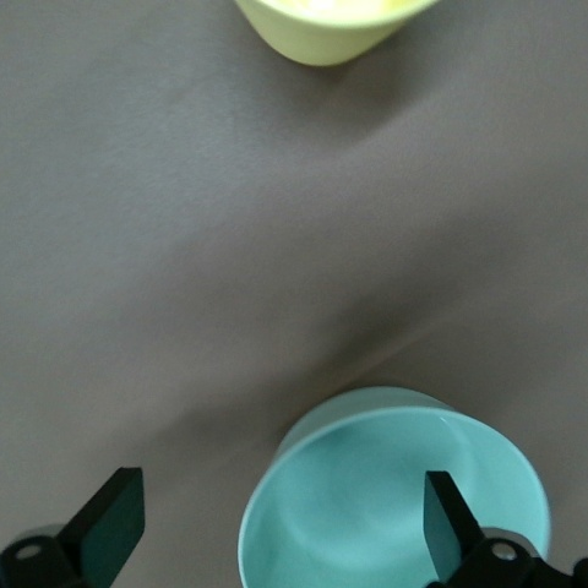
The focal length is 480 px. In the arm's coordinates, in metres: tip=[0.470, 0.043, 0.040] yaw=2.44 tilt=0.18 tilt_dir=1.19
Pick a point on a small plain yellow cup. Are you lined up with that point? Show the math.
Small plain yellow cup: at (314, 31)
Where the gripper would land: (286, 444)
Error right in the image ≈ 0.011 m
Error up in the image ≈ 0.135 m
Image right, in the arm's axes = (cos(yaw), sin(yaw)) = (cos(2.44), sin(2.44)) = (-0.764, 0.645)
Image up, in the arm's axes = (-sin(yaw), cos(yaw)) = (-0.645, -0.764)
Move = error right * image right + error up * image up = 0.011 * (-0.764, 0.645) + 0.135 * (-0.645, -0.764) = (-0.095, -0.096) m
New position = tip + move = (0.470, 0.043) + (-0.095, -0.096) = (0.375, -0.053) m
Distance to move = sqrt((-0.095)^2 + (-0.096)^2) = 0.135 m
Lined up (within 0.02 m)? 0.135 >= 0.02, so no
